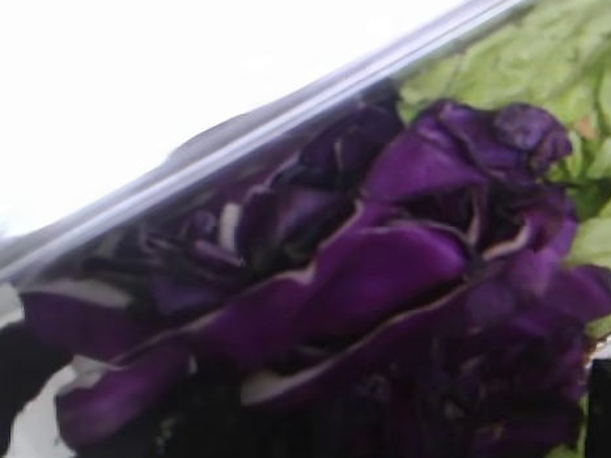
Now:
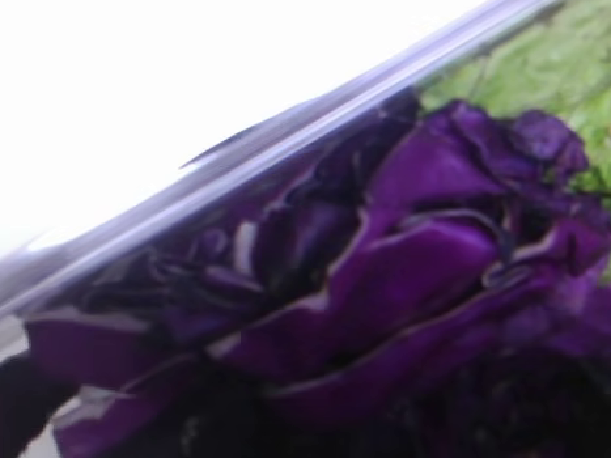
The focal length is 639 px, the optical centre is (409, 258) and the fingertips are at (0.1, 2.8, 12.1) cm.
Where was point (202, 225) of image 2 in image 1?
[192, 206]
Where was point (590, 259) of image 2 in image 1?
[555, 245]
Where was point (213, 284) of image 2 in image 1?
[200, 258]
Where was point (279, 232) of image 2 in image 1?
[261, 214]
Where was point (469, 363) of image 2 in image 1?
[440, 339]
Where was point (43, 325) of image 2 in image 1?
[37, 296]
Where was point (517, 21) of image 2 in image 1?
[490, 19]
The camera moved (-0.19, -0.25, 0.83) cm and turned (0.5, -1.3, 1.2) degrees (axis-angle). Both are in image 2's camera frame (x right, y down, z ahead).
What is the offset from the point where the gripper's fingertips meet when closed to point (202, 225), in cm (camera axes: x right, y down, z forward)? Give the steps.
In image 1: (192, 206)
Lens distortion: small
Corrected for the turn = (192, 206) rotated by (-0.5, 1.3, -1.2) degrees = (207, 216)
Parallax in y = 216 - 225 = -9 px, too small to triangulate
Depth by eye ~ 10.2 cm
Right of the camera = (x - centre x) * depth / focal length = (202 - 409) * 10.2 / 639 = -3.3 cm
Down from the camera = (y - centre y) * depth / focal length = (225 - 258) * 10.2 / 639 = -0.5 cm
Offset = (right, down, depth) - fingertips = (-3.3, -0.5, 10.2) - (0.1, 2.8, 12.1) = (-3.4, -3.3, -1.9) cm
Between the fingers? no
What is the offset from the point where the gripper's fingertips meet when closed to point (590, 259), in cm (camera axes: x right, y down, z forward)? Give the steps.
In image 1: (555, 245)
Lens distortion: small
Corrected for the turn = (555, 245) rotated by (-0.5, 1.3, -1.2) degrees = (570, 247)
Parallax in x = 570 - 590 = -20 px
Pixels from centre = 570 - 409 = 161 px
Depth = (focal length * move right - pixels from centre * move ahead) / parallax = (639 * (-0.19) - 161 * 0.83) / (-20) = (-121.41 - 133.63) / (-20) = -255.04 / (-20) = 12.8 cm
Right of the camera = (x - centre x) * depth / focal length = (590 - 409) * 12.8 / 639 = 3.6 cm
Down from the camera = (y - centre y) * depth / focal length = (259 - 258) * 12.8 / 639 = 0.0 cm
Offset = (right, down, depth) - fingertips = (3.6, 0.0, 12.8) - (0.1, 2.8, 12.1) = (3.5, -2.8, 0.7) cm
Between the fingers? no
